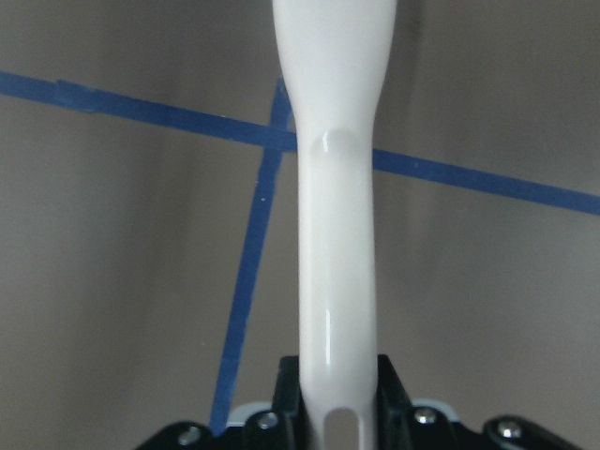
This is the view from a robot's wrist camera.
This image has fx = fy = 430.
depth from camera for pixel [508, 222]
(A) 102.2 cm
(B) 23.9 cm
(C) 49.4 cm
B

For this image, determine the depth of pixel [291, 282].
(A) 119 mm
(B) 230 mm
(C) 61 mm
B

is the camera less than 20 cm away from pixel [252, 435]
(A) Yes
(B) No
A

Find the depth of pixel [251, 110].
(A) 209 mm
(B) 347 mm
A

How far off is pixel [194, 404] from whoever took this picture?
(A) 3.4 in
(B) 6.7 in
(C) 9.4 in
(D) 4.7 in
C

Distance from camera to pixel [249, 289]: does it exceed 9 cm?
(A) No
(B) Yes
B

